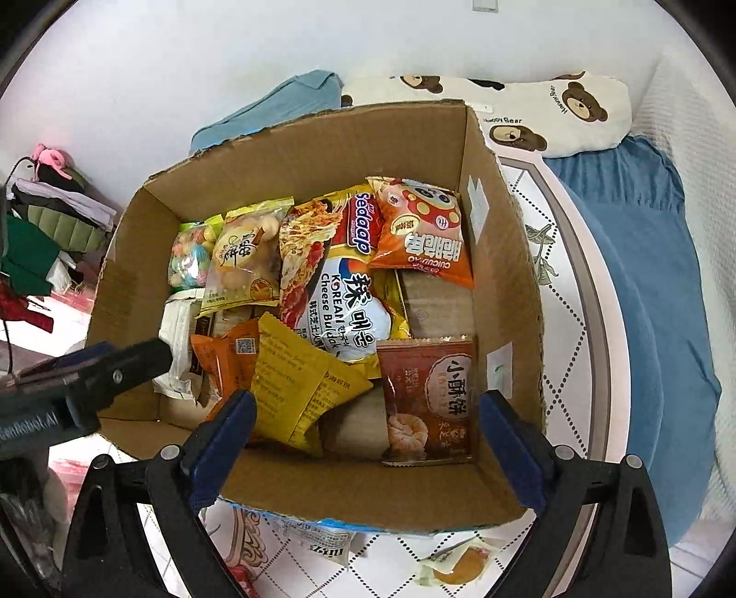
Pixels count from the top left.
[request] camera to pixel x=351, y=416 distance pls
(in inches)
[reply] About 8.0 in from the camera.
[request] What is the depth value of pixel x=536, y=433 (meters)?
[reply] Somewhere near 0.075 m.
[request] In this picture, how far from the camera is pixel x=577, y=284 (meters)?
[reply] I'd estimate 0.200 m.
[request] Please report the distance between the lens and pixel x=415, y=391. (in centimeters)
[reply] Pixel x=415, y=391 sits about 18.2 cm away.
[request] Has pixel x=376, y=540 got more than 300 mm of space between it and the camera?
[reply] nope
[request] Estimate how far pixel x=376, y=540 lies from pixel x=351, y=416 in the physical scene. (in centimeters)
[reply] About 11.6 cm apart.
